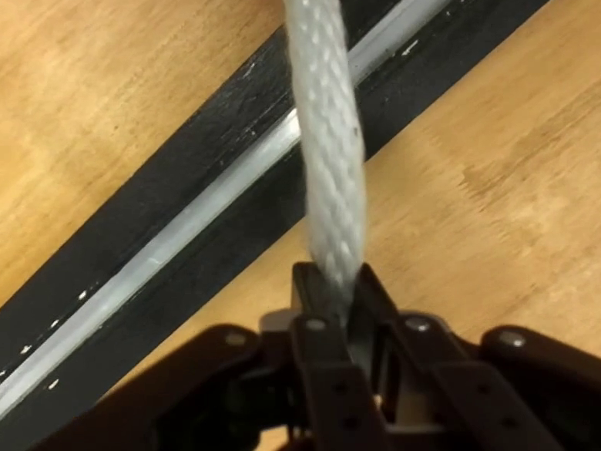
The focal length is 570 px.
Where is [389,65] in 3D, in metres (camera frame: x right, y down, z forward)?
(0.036, -0.067, 0.243)

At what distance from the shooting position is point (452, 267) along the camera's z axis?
327mm

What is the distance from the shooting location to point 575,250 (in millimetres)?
327

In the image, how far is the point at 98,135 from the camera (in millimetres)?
300

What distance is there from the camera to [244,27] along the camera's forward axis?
11.42 inches

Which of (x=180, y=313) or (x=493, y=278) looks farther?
(x=493, y=278)

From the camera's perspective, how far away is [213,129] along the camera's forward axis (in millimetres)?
247

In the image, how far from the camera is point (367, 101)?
24.7cm

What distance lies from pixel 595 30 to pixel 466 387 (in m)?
0.259

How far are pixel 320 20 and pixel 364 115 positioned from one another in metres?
0.099

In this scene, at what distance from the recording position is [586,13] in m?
0.296

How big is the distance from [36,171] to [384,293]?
0.766 feet

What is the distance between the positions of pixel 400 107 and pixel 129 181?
0.405ft

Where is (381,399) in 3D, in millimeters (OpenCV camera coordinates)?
(19, 41, 136)

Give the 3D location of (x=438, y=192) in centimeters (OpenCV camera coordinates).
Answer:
(7.3, -1.8, 31.6)

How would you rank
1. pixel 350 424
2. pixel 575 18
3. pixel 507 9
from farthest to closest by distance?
pixel 575 18 > pixel 507 9 > pixel 350 424

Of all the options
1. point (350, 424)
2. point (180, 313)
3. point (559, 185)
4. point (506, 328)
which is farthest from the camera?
point (559, 185)

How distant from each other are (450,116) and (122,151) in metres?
0.175

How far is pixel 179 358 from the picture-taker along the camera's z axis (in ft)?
0.362

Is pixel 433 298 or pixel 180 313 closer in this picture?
pixel 180 313

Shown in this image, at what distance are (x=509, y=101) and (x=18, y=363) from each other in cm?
28.4

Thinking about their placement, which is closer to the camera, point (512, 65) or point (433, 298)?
point (512, 65)

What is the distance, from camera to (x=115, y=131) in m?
0.300
